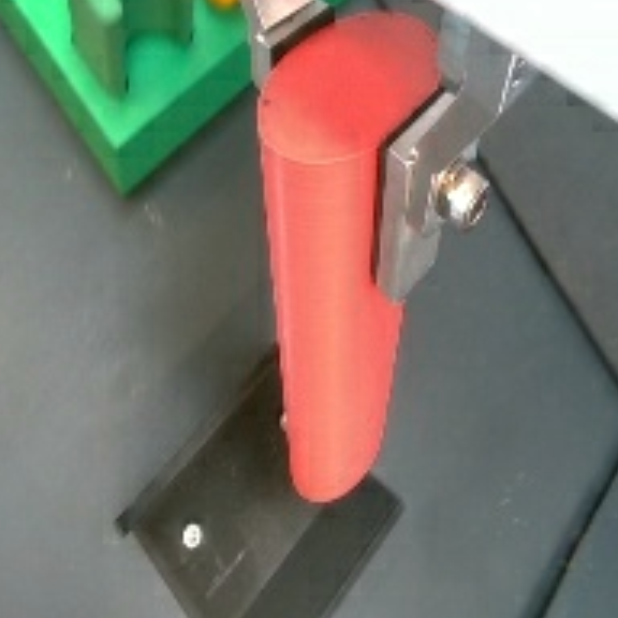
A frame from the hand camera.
The distance between the lens and the point at (400, 568) is 32.8 cm.
The point at (603, 278) and the point at (17, 439) are 41.6 cm apart.
The picture puts the point at (552, 146) at a depth of 38.3 cm.
From the viewpoint of this photo, the point at (300, 381) is 16.8 cm away.
Between the point at (552, 146) and the point at (458, 545), the distance is 23.7 cm.
The depth of the point at (458, 545) is 34.2 cm.
Relative to the camera, the point at (603, 278) sits at a depth of 38.7 cm.
The picture puts the point at (17, 439) at a depth of 28.5 cm.
